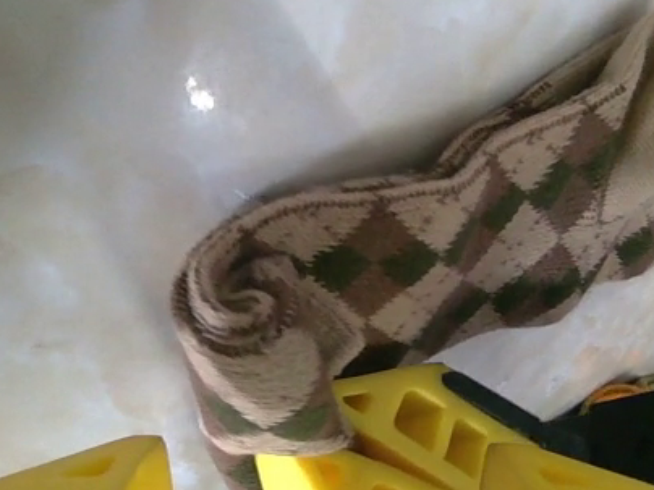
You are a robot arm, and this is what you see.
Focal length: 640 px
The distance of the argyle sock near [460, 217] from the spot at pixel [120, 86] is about 0.08 m.
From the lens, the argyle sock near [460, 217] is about 0.13 m away.
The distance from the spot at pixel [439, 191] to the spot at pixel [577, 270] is 0.08 m.
